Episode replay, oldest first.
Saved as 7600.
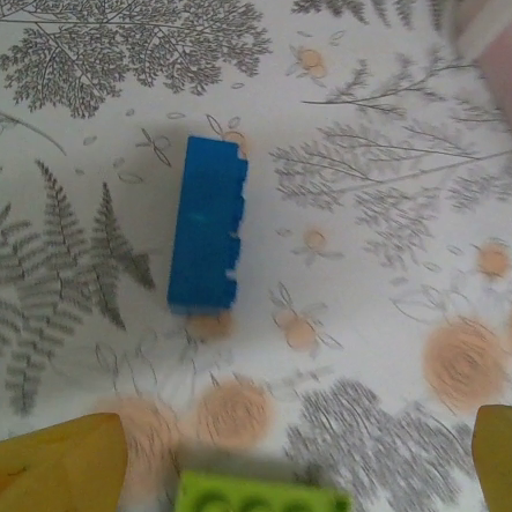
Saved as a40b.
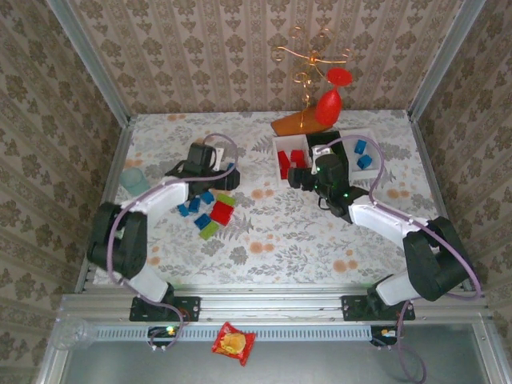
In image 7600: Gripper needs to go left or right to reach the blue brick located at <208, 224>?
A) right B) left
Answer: B) left
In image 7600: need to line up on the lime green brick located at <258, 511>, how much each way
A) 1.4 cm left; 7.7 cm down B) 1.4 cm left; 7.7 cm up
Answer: A) 1.4 cm left; 7.7 cm down
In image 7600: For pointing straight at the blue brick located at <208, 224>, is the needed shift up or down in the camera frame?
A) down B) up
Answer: B) up
